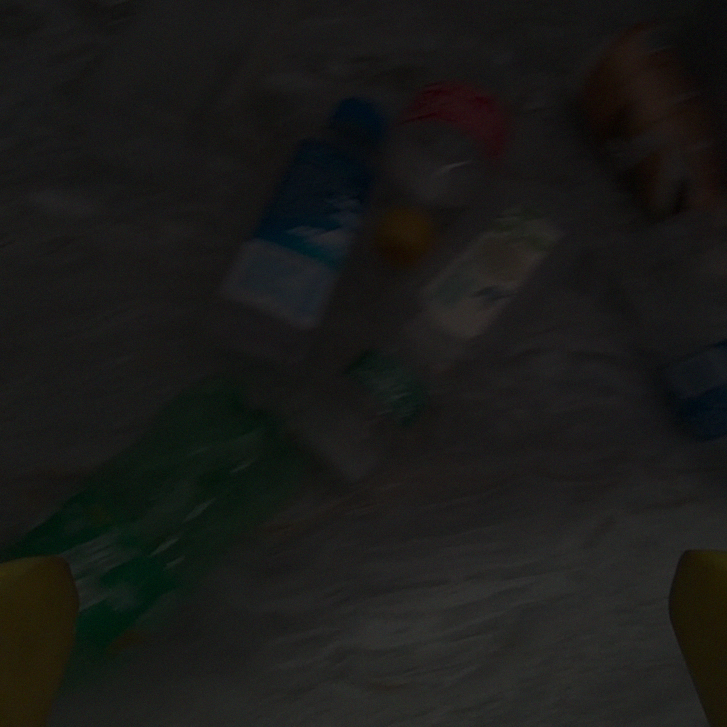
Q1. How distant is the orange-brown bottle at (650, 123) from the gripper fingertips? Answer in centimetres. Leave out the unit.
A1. 36.1

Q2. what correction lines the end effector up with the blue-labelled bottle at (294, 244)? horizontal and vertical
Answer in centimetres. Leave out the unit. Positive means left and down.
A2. +3.3, -0.7

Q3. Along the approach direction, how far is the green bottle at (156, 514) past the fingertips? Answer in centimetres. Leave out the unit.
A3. 9.2

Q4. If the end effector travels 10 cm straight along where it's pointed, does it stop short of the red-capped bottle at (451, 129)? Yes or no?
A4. yes

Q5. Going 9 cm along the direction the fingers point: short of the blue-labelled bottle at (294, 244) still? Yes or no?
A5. yes

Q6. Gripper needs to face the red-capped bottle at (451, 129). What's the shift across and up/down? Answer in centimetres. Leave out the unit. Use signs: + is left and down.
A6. -4.1, -5.0

